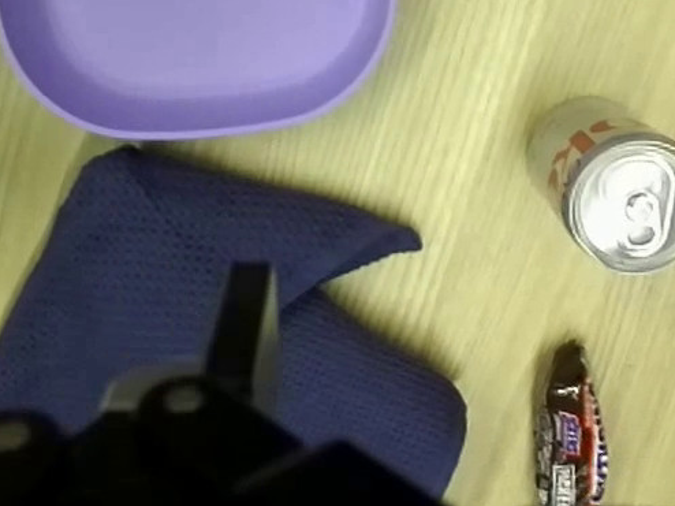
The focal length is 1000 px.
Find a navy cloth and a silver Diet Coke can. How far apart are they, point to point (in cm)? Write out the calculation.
Navy cloth: at (163, 219), depth ≈ 46.5 cm
Silver Diet Coke can: at (625, 185), depth ≈ 38.7 cm
Difference in the image plane ≈ 19.4 cm
Depth difference = 46.5 - 38.7 = 7.8 cm
Distance = √(difference in the image plane² + depth difference²) = √(19.4² + 7.8²) = 20.9 cm
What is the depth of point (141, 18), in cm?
47.5
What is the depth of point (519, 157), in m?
0.488
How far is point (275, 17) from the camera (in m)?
0.474
